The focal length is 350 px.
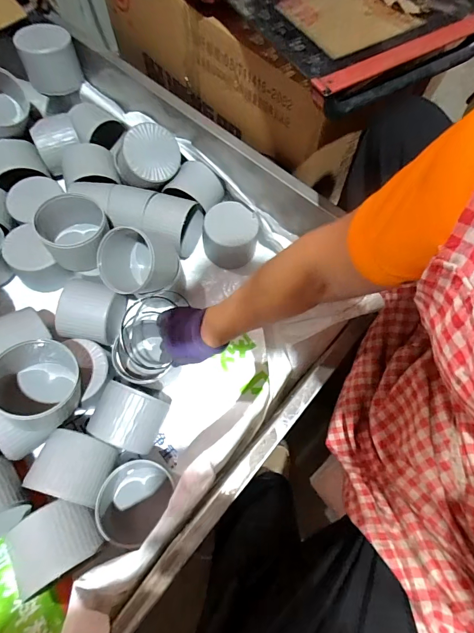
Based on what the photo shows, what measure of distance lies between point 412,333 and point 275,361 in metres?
0.20

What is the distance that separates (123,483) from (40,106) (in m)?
0.74

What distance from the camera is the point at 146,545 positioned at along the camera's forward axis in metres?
0.42

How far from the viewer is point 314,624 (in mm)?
283

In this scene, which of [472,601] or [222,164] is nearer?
[472,601]

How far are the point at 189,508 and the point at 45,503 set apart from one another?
0.19m

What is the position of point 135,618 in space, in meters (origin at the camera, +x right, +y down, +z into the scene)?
(-0.109, 0.324, 0.386)

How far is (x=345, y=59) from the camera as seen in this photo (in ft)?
1.41

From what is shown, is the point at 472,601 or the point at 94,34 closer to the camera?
the point at 472,601

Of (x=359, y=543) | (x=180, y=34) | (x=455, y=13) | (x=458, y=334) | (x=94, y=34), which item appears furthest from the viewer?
(x=94, y=34)

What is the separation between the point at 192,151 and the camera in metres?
0.66

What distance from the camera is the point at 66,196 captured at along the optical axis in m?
0.57

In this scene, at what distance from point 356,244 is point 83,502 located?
1.540 feet

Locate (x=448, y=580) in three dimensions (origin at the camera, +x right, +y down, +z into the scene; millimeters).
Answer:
(180, 224, 300)

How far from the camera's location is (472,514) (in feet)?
0.87

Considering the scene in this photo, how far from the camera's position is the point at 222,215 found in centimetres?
64.9

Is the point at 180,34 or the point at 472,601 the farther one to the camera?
the point at 180,34

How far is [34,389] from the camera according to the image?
20.46 inches

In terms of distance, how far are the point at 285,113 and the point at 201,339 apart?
0.37 metres

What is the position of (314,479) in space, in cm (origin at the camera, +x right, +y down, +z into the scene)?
(11.0, 23.1, 50.0)

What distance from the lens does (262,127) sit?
0.58 metres

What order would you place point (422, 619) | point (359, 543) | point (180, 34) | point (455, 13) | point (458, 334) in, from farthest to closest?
point (180, 34)
point (455, 13)
point (359, 543)
point (422, 619)
point (458, 334)

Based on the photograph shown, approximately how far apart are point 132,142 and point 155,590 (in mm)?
647
